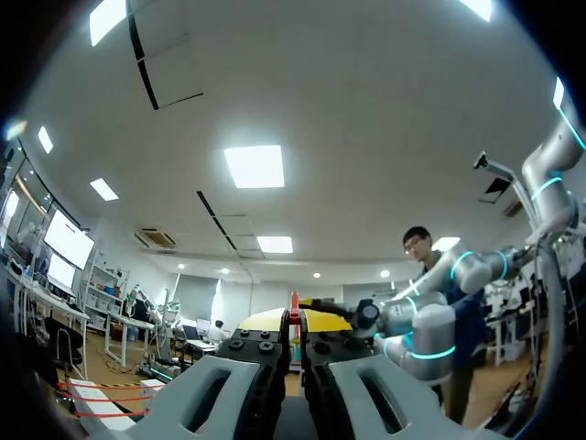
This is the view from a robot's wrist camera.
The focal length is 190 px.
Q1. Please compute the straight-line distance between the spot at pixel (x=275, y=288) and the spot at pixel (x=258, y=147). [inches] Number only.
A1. 169.6

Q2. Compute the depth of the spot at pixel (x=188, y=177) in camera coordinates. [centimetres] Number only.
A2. 209.8

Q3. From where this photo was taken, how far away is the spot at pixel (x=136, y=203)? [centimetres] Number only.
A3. 250.3

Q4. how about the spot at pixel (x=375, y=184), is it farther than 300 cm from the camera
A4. No.

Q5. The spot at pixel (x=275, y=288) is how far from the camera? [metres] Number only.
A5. 5.247

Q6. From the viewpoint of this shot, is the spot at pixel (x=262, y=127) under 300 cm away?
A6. Yes.

